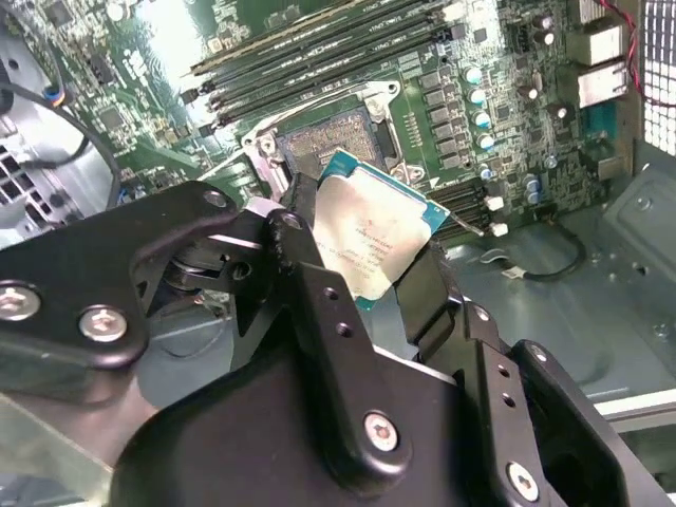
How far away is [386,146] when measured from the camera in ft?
0.863

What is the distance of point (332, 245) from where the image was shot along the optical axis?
0.148 m

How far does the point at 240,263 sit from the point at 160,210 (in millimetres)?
25

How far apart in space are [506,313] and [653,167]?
0.347 ft

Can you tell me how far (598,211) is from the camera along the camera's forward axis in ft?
0.901

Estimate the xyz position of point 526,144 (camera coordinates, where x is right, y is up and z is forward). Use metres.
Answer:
(0.119, 0.067, 0.261)

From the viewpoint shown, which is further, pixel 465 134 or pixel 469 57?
pixel 465 134

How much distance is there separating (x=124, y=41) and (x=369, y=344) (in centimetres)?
24.5

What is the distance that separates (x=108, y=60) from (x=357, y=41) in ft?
0.478

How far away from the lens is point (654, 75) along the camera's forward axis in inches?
7.71

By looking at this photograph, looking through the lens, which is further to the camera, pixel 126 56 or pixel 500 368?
pixel 126 56

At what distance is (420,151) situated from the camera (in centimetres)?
26.5

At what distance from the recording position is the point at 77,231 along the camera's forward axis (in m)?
0.074

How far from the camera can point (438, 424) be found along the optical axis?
79 millimetres

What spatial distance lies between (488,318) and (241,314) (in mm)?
70

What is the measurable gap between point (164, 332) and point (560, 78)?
340mm

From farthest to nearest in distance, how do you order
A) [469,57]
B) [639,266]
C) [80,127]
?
[80,127] → [469,57] → [639,266]

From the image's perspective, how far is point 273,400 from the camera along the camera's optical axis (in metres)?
0.067

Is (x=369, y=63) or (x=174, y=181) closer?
(x=369, y=63)

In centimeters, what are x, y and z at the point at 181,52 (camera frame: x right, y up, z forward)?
(-8.9, 11.5, 23.8)

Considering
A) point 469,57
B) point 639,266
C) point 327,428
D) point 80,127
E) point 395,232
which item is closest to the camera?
point 327,428

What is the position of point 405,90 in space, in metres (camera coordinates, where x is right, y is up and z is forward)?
(0.041, 0.095, 0.246)

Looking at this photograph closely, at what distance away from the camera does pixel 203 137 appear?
0.265 m
